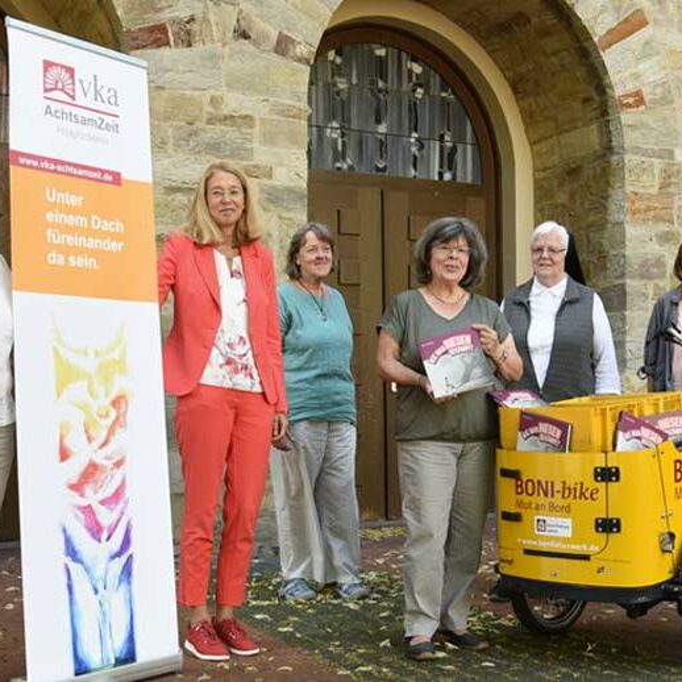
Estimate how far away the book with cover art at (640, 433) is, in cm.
382.0
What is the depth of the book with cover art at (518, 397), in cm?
419.1
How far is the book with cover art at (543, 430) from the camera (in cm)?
397.5
